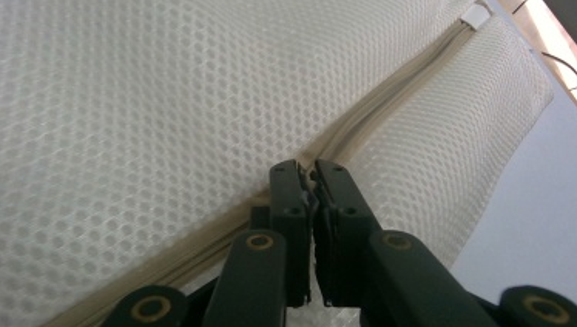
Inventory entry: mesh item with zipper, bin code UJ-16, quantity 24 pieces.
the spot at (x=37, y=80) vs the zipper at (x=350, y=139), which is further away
Between the zipper at (x=350, y=139) and the spot at (x=37, y=80), the one that lies farther from the camera is the zipper at (x=350, y=139).
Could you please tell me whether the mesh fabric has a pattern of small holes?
Yes, it does.
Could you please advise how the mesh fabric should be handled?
Gently, to avoid snagging it.
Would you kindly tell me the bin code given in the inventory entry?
UJ-16
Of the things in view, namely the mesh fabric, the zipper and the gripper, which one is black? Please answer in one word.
Gripper
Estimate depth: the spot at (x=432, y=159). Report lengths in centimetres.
In camera coordinates, the spot at (x=432, y=159) has a depth of 13.8 cm.
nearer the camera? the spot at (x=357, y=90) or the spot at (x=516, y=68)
Comparing the spot at (x=357, y=90) and the spot at (x=516, y=68), the smaller distance from the camera belongs to the spot at (x=357, y=90).
